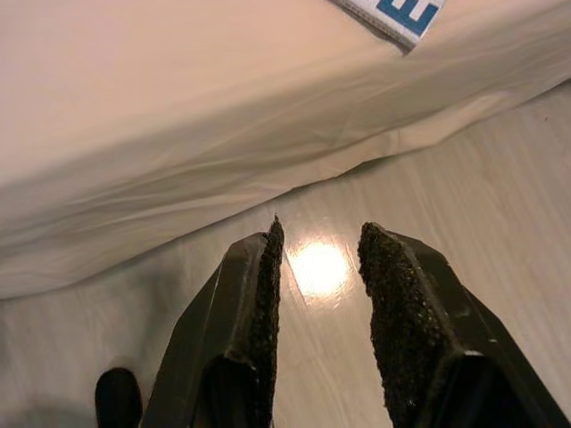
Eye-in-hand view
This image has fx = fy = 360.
distance camera to the book at (393, 13)	28cm
farthest of the spot at pixel (78, 318) and the spot at pixel (193, 129)	the spot at pixel (78, 318)
the spot at pixel (385, 215) vs the spot at pixel (335, 33) nearer	the spot at pixel (335, 33)
estimated depth of the spot at pixel (413, 54)	30cm
the spot at pixel (164, 187) distance from lens	33cm
